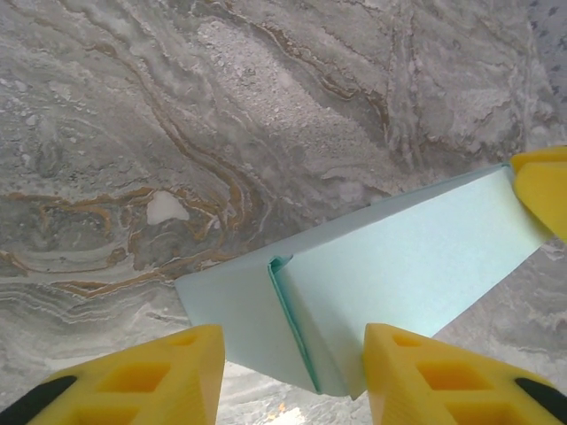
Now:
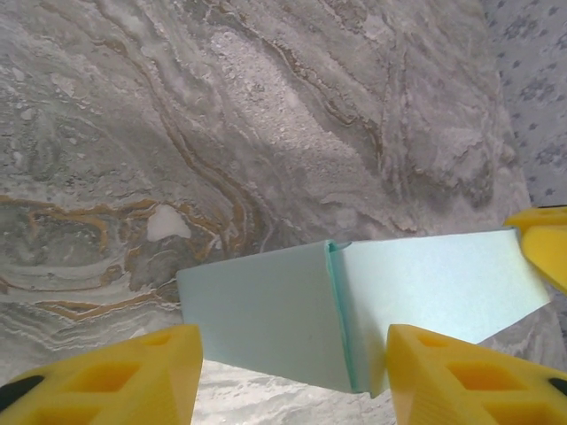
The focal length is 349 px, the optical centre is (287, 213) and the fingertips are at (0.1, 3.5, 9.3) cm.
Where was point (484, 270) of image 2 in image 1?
[467, 228]
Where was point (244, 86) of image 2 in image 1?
[235, 72]
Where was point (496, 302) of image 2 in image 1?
[486, 255]
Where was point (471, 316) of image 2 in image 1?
[457, 280]
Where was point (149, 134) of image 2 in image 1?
[143, 127]
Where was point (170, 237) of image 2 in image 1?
[169, 220]
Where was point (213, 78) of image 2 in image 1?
[202, 68]
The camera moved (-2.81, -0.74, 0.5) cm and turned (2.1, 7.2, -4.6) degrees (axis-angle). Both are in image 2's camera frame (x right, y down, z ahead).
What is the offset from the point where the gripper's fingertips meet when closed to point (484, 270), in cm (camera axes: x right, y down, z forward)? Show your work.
Same point in image 1: (467, 228)
Lens distortion: small
With the camera's turn undone = (467, 228) rotated by (-2.1, -7.2, 4.6) degrees = (413, 252)
Disparity in x = 413 − 484 = -71 px
Pixels from centre = 413 − 287 = 126 px
Depth = (focal length × move right − pixels from centre × move ahead) / disparity = (349 × (-2.81) − 126 × 0.5) / (-71) = (-980.69 − 63) / (-71) = -1043.69 / (-71) = 14.7 cm
Right of the camera = (x − centre x) × depth / focal length = (484 − 287) × 14.7 / 349 = 8.3 cm
Down from the camera = (y − centre y) × depth / focal length = (270 − 213) × 14.7 / 349 = 2.4 cm
From the fingertips = (right, down, depth) − fingertips = (8.3, 2.4, 14.7) − (0.1, 3.5, 9.3) = (8.2, -1.1, 5.4) cm
Would closing now pinch that exact spot? no
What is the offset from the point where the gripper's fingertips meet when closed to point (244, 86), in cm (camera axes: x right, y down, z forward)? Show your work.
Same point in image 1: (235, 72)
Lens distortion: small
With the camera's turn undone = (235, 72) rotated by (-2.1, -7.2, 4.6) degrees = (201, 78)
Disparity in x = 201 − 244 = -43 px
Pixels from centre = 201 − 287 = -86 px
Depth = (focal length × move right − pixels from centre × move ahead) / disparity = (349 × (-2.81) − (-86) × 0.5) / (-43) = (-980.69 − (-43)) / (-43) = -937.69 / (-43) = 21.8 cm
Right of the camera = (x − centre x) × depth / focal length = (244 − 287) × 21.8 / 349 = -2.7 cm
Down from the camera = (y − centre y) × depth / focal length = (86 − 213) × 21.8 / 349 = -7.9 cm
From the fingertips = (right, down, depth) − fingertips = (-2.7, -7.9, 21.8) − (0.1, 3.5, 9.3) = (-2.8, -11.4, 12.5) cm
Would closing now pinch that exact spot? no
